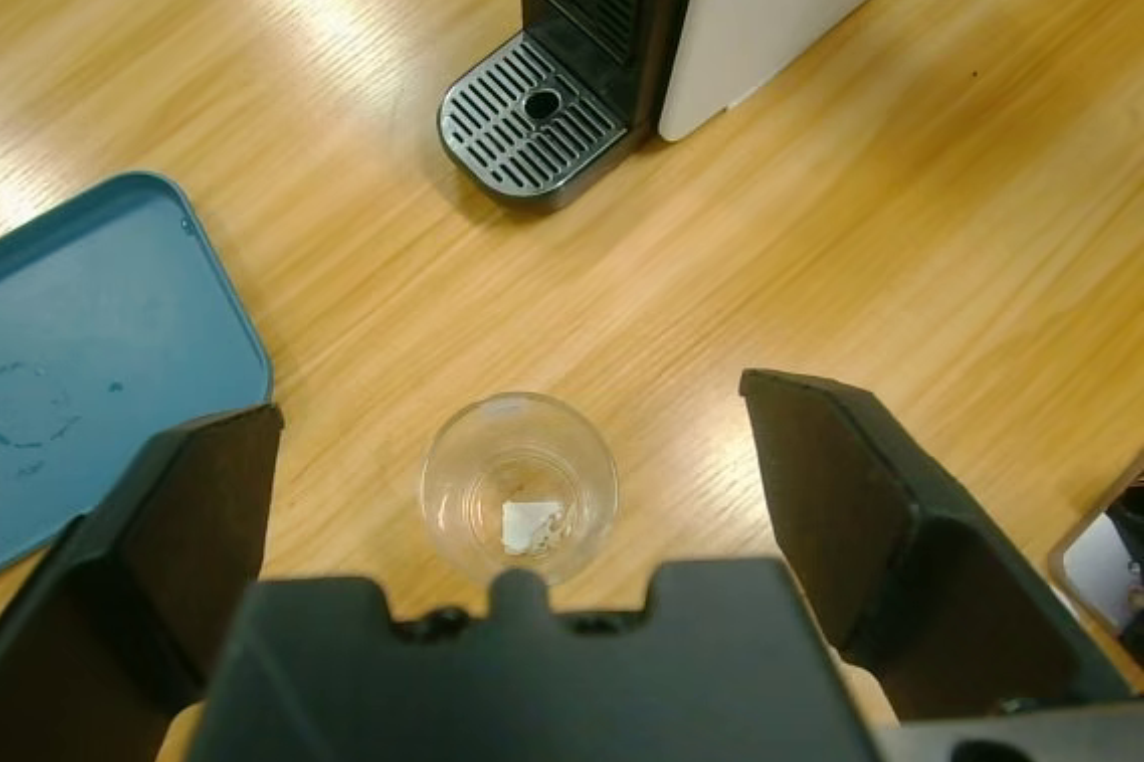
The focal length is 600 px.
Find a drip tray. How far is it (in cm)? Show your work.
Position in the image: (521, 121)
Endpoints: (476, 180), (576, 81)
Apparent span = √((576 − 476)² + (180 − 81)²) = 141 px
Physical span ≈ 7.5 cm
Distance = focal length × physical span / apparent span = 600 × 7.5 / 141 = 31.9 cm
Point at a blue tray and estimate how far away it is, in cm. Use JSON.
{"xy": [15, 378], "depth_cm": 31.6}
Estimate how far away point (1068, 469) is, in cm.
28.1
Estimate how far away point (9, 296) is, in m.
0.326
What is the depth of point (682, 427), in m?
0.295
